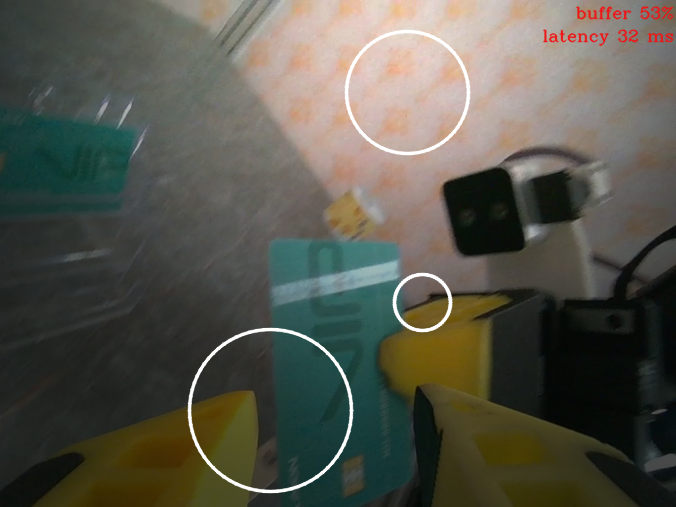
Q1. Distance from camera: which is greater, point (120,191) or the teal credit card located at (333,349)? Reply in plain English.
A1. Probably point (120,191).

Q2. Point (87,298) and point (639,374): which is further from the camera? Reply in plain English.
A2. Point (87,298) is further away.

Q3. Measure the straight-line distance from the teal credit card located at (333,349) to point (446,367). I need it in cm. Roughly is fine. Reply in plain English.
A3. Around 4 centimetres.

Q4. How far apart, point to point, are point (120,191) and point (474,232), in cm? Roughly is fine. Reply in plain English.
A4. Straight line: 21 centimetres.

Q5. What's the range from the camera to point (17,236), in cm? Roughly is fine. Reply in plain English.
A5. Somewhere near 26 centimetres.

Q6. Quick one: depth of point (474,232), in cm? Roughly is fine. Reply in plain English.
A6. Looks like 21 centimetres.

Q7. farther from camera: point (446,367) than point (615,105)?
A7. no

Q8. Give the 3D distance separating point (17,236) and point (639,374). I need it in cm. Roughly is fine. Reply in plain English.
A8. It comes to 33 centimetres.

